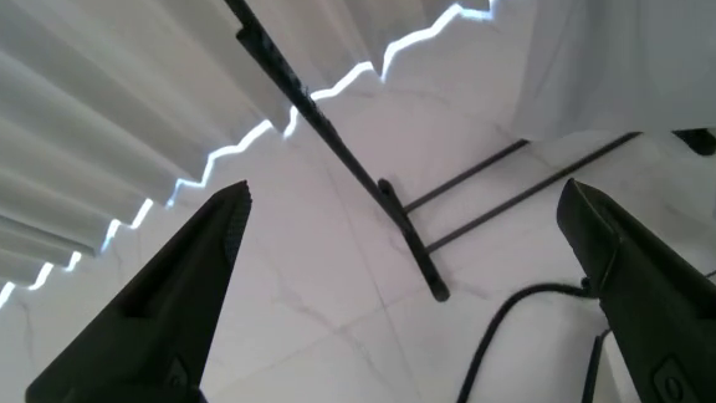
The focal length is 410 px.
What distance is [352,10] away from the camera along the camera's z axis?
124.2 cm

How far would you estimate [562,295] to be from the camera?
0.90 m

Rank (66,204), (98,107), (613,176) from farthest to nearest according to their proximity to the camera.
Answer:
(66,204) > (98,107) > (613,176)

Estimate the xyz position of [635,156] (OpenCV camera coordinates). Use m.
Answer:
(0.688, -0.112, 0.963)

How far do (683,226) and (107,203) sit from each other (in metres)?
1.73

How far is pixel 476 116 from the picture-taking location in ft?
3.91

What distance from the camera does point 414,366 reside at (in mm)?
949

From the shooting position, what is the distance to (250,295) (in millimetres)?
1216

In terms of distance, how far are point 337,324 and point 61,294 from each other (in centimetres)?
117.1

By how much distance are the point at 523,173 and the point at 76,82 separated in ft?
4.08

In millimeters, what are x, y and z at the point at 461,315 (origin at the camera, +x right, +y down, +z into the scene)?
(252, 276, 959)

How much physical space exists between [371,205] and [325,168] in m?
0.23

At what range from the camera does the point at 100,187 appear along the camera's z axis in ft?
4.59

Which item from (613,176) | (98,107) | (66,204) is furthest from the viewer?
(66,204)

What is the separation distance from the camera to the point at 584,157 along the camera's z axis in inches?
39.80

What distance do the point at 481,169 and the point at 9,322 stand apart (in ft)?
6.06

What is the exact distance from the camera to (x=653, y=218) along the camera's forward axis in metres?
0.89

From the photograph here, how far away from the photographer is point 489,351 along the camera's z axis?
0.90 m

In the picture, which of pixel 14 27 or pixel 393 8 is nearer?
pixel 14 27

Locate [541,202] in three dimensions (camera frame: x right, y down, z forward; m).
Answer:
(0.468, 0.002, 1.006)

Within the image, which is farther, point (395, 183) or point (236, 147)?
point (236, 147)

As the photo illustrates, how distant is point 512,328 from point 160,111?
1221 mm

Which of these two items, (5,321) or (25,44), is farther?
(5,321)
